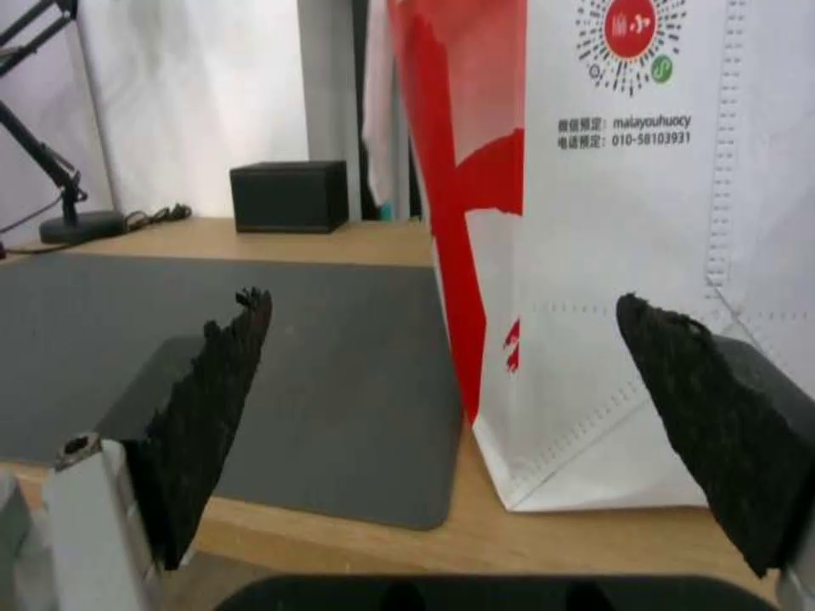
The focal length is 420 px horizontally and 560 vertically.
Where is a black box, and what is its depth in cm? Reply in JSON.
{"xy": [295, 196], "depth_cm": 78.1}
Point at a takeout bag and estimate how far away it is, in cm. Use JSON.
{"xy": [612, 147], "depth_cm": 20.6}
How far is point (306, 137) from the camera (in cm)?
88.3
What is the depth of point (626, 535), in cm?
24.5
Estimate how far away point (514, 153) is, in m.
0.210
